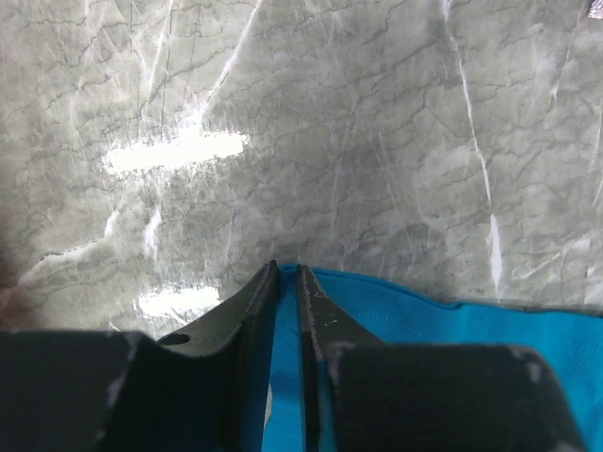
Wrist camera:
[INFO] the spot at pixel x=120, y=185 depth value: 14 cm.
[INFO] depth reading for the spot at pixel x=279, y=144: 14 cm.
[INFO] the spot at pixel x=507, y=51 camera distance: 14 cm.
